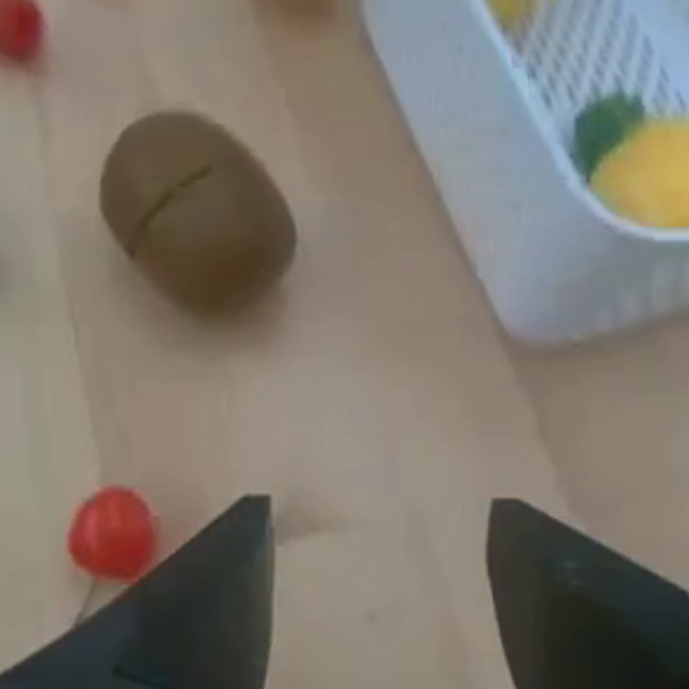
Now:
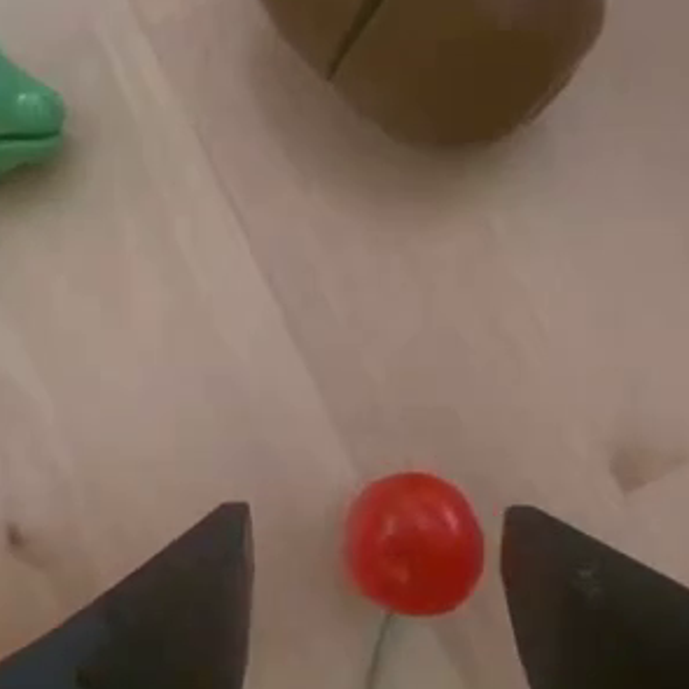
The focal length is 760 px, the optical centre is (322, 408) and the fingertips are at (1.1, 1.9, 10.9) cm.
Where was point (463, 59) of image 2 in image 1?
[202, 253]
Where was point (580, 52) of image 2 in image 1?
[285, 261]
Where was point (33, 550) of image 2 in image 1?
out of view
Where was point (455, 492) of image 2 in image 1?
[146, 508]
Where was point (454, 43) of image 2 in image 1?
[196, 244]
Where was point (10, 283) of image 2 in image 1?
out of view
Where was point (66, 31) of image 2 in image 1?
[1, 213]
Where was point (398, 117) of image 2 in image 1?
[169, 286]
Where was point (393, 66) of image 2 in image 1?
[168, 252]
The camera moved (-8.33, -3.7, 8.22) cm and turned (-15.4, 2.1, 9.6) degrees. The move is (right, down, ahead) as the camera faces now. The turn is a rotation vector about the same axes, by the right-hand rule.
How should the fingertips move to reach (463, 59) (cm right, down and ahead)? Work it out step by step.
Same point in image 1: (202, 253)
Lens distortion: small
Without the rotation = (202, 253) rotated by (15.4, -2.1, -9.6) degrees = (115, 49)
Disparity in x = 115 - 463 = -348 px
Pixels from centre = 115 - 322 = -207 px
Depth = (focal length * move right - pixels from centre * move ahead) / disparity = (760 * (-8.33) - (-207) * 8.22) / (-348) = (-6330.8 - (-1701.54)) / (-348) = -4629.26 / (-348) = 13.3 cm
Right of the camera = (x - centre x) * depth / focal length = (463 - 322) * 13.3 / 760 = 2.5 cm
Down from the camera = (y - centre y) * depth / focal length = (59 - 408) * 13.3 / 760 = -6.1 cm
Offset = (right, down, depth) - fingertips = (2.5, -6.1, 13.3) - (1.1, 1.9, 10.9) = (1.4, -8.0, 2.4) cm
Between the fingers? no
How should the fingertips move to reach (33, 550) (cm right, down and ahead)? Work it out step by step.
Same point in image 1: out of view, so can't triangulate
Estimated depth ~ 14.8 cm
Right of the camera = (x - centre x) * depth / focal length = (33 - 322) * 14.8 / 760 = -5.6 cm
Down from the camera = (y - centre y) * depth / focal length = (550 - 408) * 14.8 / 760 = 2.8 cm
Offset = (right, down, depth) - fingertips = (-5.6, 2.8, 14.8) - (1.1, 1.9, 10.9) = (-6.7, 0.9, 3.9) cm
Between the fingers? no
